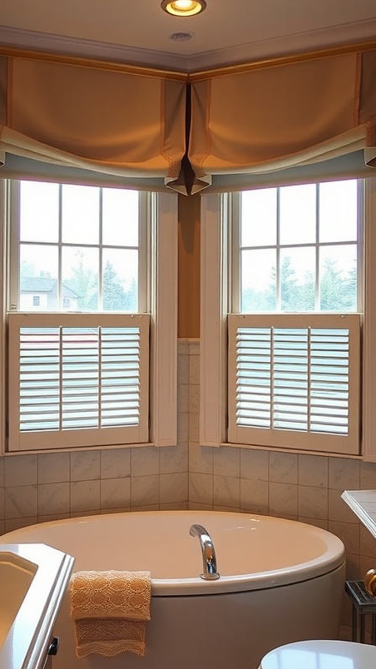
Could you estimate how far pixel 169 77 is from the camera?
11.5ft

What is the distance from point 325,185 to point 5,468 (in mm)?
2100

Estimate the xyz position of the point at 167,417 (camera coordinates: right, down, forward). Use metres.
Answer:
(-0.11, 0.44, 3.64)

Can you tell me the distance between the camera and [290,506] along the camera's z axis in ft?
11.4

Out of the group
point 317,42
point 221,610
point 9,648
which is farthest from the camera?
point 317,42

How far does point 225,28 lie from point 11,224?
1369 millimetres

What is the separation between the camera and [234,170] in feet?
11.3

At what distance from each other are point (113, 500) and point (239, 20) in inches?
94.2

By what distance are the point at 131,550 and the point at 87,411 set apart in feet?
2.35

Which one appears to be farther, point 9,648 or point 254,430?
point 254,430

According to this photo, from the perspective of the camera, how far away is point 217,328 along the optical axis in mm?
3621

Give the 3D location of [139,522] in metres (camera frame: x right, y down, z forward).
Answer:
(-0.24, 0.93, 3.43)

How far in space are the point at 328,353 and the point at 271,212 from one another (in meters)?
0.81

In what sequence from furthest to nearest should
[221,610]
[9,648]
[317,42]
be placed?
[317,42]
[221,610]
[9,648]

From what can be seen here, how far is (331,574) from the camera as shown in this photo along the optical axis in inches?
112

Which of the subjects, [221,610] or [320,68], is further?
[320,68]

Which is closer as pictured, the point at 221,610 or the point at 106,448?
the point at 221,610

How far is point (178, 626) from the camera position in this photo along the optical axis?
259 cm

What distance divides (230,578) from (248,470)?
0.98m

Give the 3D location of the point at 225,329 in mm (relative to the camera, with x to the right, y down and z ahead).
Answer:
(195, -28, 3648)

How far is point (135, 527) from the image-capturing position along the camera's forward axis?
342cm

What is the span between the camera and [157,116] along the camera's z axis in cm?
349

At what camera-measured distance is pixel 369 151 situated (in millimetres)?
3070
